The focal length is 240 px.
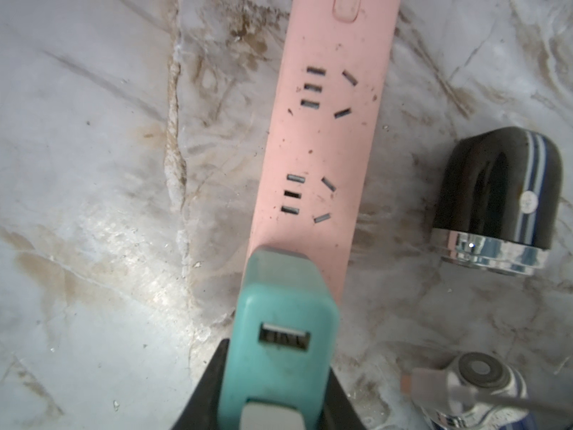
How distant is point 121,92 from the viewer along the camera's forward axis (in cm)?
11.0

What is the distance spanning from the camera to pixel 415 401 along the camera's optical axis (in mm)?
156

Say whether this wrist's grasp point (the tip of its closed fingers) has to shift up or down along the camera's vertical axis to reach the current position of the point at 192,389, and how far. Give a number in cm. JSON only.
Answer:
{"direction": "down", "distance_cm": 3.9}

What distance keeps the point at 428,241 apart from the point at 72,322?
0.202m

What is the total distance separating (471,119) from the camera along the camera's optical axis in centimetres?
15.4

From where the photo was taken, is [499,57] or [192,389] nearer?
[192,389]

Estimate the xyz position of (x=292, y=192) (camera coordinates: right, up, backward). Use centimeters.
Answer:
(0.2, 0.9, -10.1)

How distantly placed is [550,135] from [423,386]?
0.552ft

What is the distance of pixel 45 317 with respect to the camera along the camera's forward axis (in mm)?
110

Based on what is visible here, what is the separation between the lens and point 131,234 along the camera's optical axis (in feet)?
0.380

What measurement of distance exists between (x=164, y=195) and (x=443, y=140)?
6.36 inches

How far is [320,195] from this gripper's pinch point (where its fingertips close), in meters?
0.062

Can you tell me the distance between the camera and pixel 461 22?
147mm

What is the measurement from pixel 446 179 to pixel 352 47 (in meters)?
0.088

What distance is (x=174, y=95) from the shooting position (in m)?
0.115

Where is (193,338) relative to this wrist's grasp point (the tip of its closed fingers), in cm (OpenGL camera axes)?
(-4.3, -1.2, -3.2)

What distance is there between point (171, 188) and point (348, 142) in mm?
88

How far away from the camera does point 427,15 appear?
0.141 meters

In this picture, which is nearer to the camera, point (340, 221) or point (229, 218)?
point (340, 221)

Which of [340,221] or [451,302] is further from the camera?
[451,302]

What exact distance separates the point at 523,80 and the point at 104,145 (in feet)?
0.796

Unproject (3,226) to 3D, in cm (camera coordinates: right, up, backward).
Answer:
(-13.4, -0.5, -10.3)

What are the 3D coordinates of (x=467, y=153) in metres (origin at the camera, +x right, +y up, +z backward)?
(0.095, 0.030, -0.136)

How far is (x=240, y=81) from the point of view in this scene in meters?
0.121

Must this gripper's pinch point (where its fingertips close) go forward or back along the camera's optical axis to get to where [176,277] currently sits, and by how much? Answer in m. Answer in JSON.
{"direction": "forward", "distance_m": 0.027}
